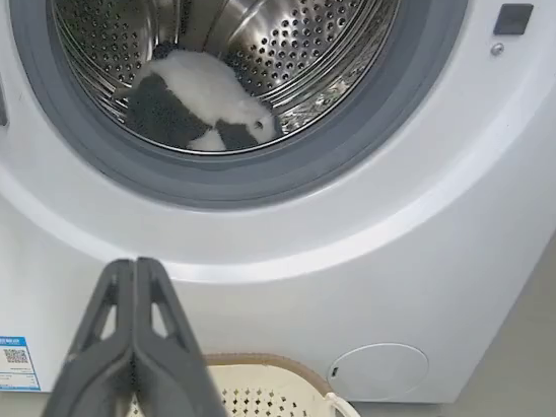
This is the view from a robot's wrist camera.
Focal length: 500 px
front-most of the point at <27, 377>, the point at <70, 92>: the point at <70, 92>
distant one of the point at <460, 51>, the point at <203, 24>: the point at <203, 24>
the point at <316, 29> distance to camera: 736 millimetres
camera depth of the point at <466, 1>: 411 millimetres
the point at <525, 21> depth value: 427 millimetres
